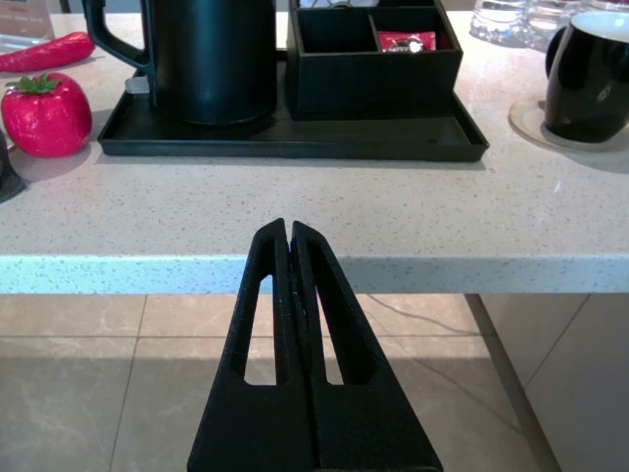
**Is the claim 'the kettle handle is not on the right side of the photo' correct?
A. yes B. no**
A

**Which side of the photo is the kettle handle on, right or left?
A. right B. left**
B

